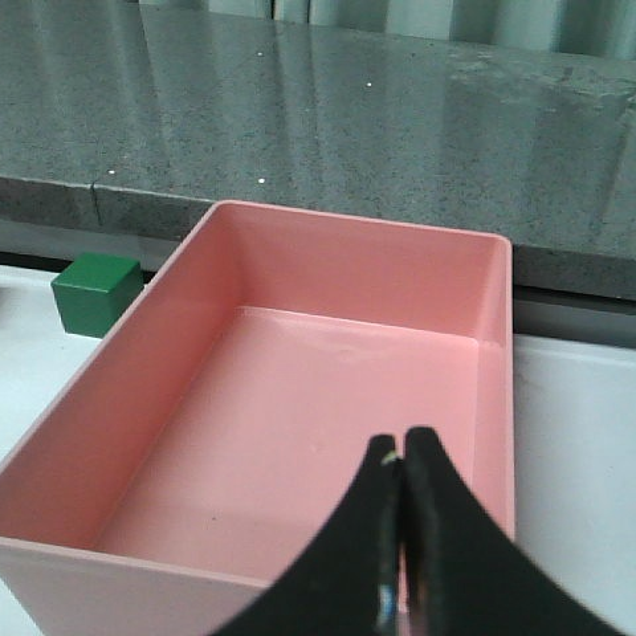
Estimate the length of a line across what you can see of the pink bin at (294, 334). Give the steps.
Physical size ≈ 23.9 cm
Edge pixels: (39, 418), (512, 418)
Size in pixels = 512 - 39 = 473 px
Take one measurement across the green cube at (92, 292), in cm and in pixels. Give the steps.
Physical size ≈ 7.1 cm
Edge pixels: (62, 323), (127, 259)
Size in pixels = sqrt((127 - 62)^2 + (323 - 259)^2) = 91 px
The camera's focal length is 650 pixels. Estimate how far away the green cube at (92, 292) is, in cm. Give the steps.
Distance = focal length * physical size / size in pixels = 650 * 7.1 / 91 = 50.7 cm
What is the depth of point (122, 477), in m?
0.400
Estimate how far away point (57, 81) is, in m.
0.740
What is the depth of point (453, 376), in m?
0.513
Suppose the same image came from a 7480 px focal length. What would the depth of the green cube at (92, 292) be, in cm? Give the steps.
Distance = focal length * physical size / size in pixels = 7480 * 7.1 / 91 = 583.6 cm
